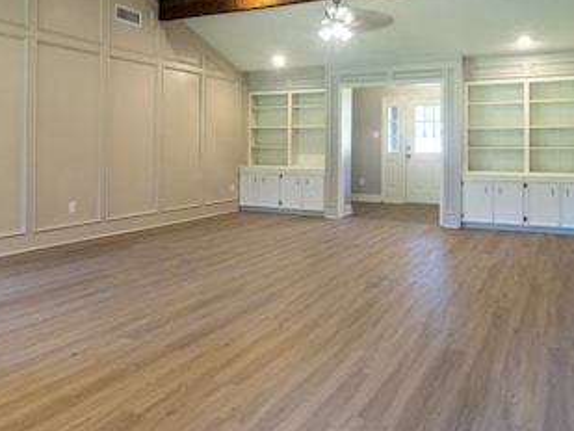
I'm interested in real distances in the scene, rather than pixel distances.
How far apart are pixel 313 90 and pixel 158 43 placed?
282 centimetres

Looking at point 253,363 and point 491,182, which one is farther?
point 491,182

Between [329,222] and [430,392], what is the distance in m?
5.55

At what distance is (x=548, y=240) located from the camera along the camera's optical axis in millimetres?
6489

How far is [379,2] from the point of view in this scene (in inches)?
246

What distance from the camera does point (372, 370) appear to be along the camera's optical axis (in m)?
2.85

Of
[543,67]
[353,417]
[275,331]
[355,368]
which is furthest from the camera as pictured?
[543,67]

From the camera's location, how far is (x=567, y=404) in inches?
96.9

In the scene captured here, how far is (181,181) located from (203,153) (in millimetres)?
668

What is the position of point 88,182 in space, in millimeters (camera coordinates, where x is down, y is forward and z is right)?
(-432, 6484, -2442)

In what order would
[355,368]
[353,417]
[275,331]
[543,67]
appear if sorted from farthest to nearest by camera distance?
1. [543,67]
2. [275,331]
3. [355,368]
4. [353,417]

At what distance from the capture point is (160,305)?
3980mm

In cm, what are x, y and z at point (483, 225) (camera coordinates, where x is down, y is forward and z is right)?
(12, 749, 287)

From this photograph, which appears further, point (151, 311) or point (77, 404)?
point (151, 311)

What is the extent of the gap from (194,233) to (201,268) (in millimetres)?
2031

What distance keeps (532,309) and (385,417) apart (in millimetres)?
1976

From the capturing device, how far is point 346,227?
24.8ft

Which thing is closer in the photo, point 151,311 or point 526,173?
point 151,311

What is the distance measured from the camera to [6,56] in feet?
17.7

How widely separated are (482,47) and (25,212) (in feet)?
20.6

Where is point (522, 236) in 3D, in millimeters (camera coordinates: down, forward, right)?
(257, 6780, 3114)

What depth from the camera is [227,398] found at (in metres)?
2.58

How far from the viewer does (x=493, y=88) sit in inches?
302
